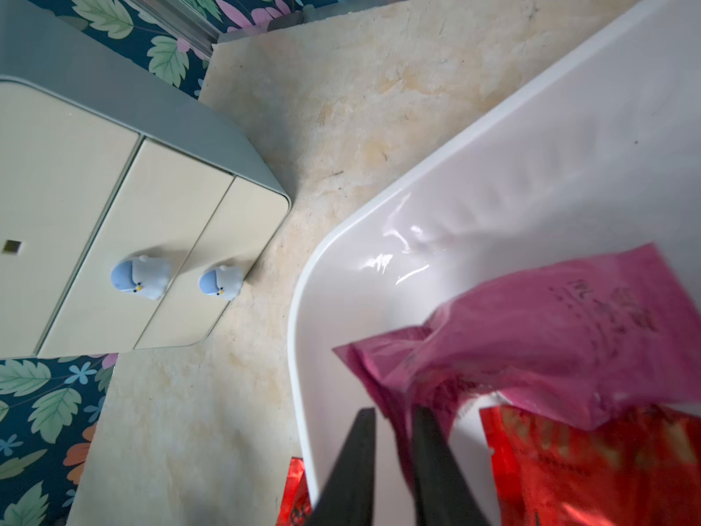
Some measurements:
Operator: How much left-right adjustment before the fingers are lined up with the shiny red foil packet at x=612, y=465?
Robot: From here, 3.0 inches to the right.
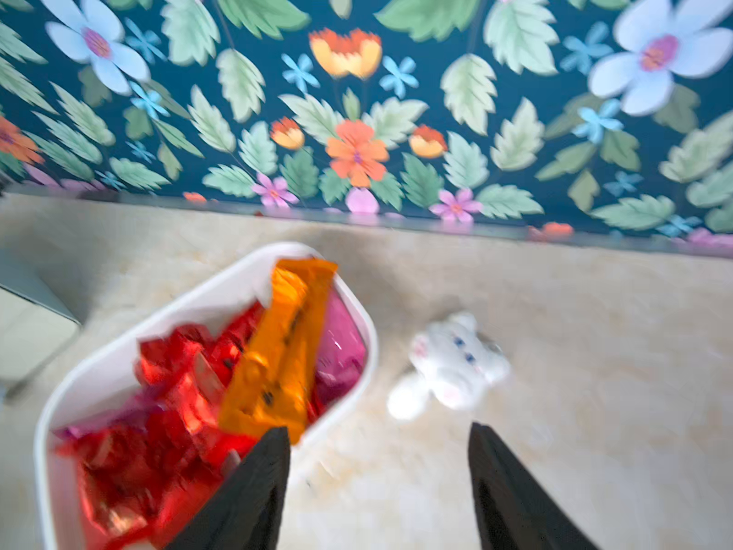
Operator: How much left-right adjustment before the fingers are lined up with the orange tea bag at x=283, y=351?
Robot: From here, 2.4 inches to the left.
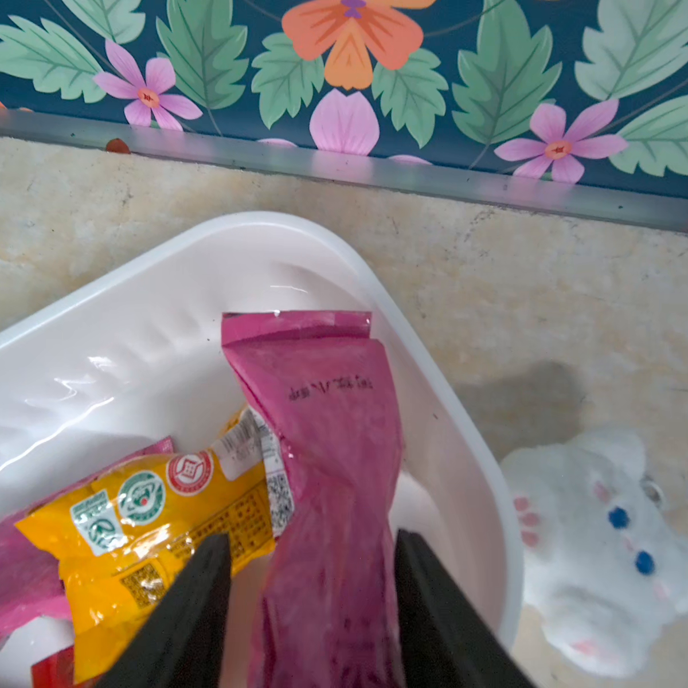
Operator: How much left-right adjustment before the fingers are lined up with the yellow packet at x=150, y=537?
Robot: From here, 1.9 inches to the left.
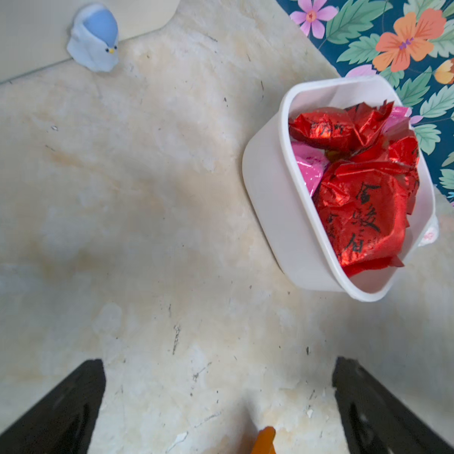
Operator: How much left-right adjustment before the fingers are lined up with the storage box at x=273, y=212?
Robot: From here, 1.5 inches to the right.
